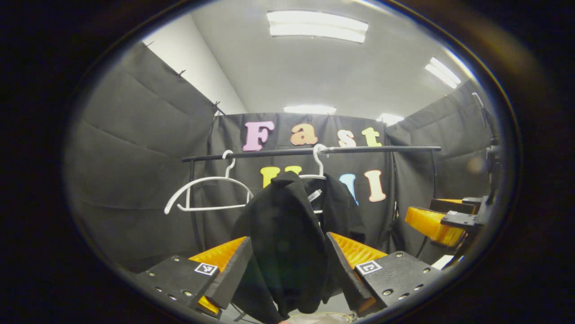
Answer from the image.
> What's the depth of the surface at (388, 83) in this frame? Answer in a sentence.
The distance from the camera to the surface at (388, 83) is 1.48 meters.
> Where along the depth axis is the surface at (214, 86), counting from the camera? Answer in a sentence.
The surface at (214, 86) is at a depth of 1.34 meters.
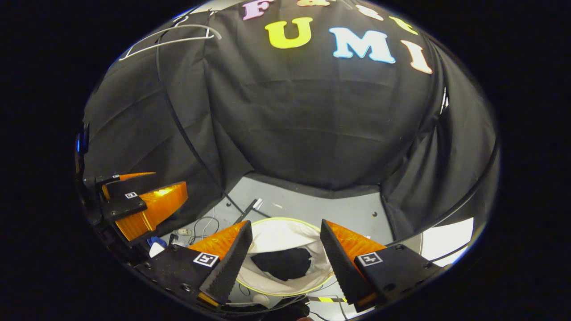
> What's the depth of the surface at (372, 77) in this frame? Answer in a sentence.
The distance from the camera to the surface at (372, 77) is 0.51 meters.
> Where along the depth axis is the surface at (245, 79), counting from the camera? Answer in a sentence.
The surface at (245, 79) is at a depth of 0.66 meters.
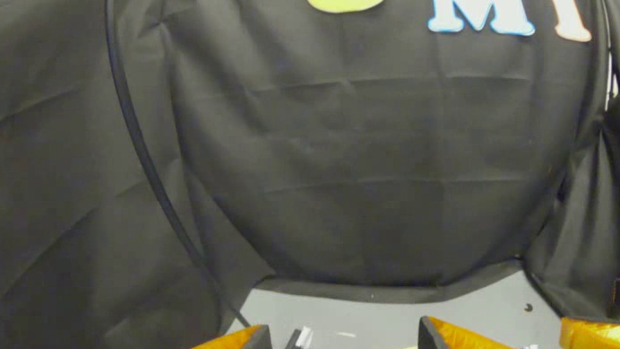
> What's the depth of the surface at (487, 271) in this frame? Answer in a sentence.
The distance from the camera to the surface at (487, 271) is 1.07 meters.
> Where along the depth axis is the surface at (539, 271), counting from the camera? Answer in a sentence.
The surface at (539, 271) is at a depth of 0.91 meters.
